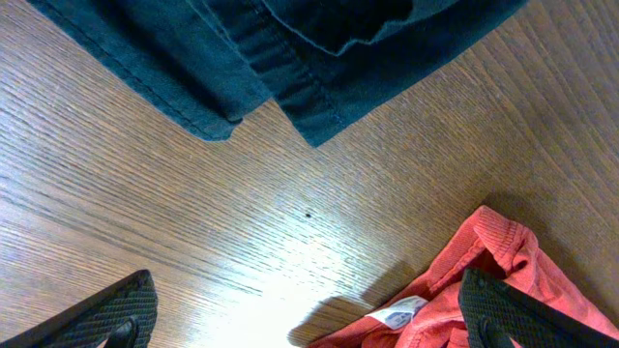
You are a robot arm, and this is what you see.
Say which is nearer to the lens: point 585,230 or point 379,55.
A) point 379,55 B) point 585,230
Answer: A
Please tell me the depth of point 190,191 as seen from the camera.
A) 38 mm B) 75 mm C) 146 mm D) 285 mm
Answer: C
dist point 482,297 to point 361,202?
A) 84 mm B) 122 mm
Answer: A
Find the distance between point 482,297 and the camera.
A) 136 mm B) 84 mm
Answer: B
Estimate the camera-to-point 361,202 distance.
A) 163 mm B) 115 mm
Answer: A
